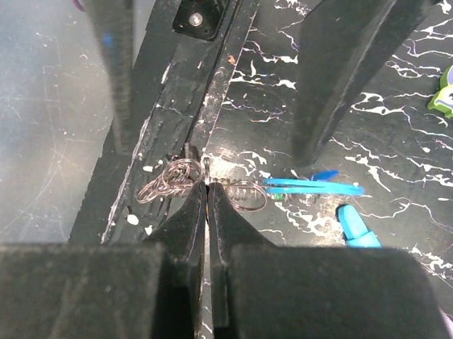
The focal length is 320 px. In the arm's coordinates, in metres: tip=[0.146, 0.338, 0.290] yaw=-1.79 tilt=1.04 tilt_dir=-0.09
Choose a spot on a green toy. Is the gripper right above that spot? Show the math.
Green toy: pixel (450, 101)
Where the gripper would land: (255, 197)
Offset right in the picture ≈ 0.226 m
Offset up in the picture ≈ 0.109 m
Picture right, in the arm's axes = (cos(yaw), sin(yaw)) = (cos(-1.79), sin(-1.79)) = (-0.217, -0.976)
Picture up, in the arm's axes = (-sin(yaw), cos(yaw)) = (0.976, -0.217)
Move = offset right * picture right + offset up * picture up = 0.226 * (-0.217, -0.976) + 0.109 * (0.976, -0.217) = (0.057, -0.244) m
Goal = tip + move = (0.146, 0.338) + (0.057, -0.244) = (0.203, 0.094) m
Distance to move = sqrt(0.057^2 + (-0.244)^2) = 0.251 m
Lined up (within 0.02 m)? 0.251 >= 0.02, so no
